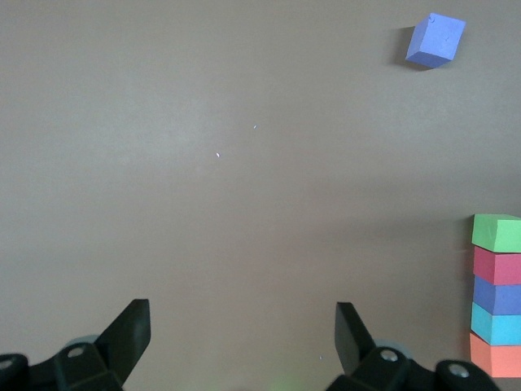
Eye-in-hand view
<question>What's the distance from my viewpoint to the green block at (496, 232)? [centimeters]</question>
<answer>Roughly 56.0cm.</answer>
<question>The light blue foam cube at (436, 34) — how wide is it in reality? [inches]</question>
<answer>Roughly 3.1in.</answer>
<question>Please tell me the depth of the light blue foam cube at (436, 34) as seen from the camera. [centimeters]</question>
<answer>Roughly 51.6cm.</answer>
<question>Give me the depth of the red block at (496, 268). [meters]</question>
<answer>Roughly 0.571m.</answer>
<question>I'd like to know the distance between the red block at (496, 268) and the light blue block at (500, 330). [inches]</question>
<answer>Roughly 4.8in.</answer>
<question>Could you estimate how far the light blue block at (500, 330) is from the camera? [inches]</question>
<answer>Roughly 23.0in.</answer>
